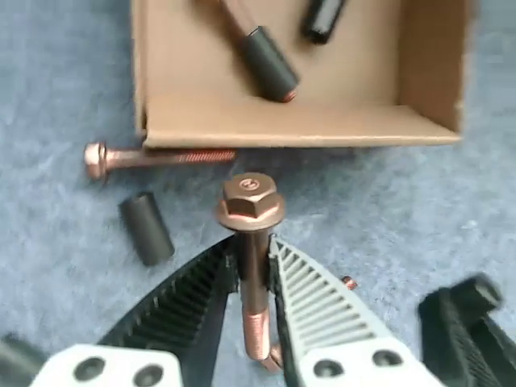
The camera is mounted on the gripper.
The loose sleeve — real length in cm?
3.6
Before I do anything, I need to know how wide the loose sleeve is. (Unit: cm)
1.8
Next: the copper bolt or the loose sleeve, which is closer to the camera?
copper bolt
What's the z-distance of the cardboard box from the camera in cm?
16.6
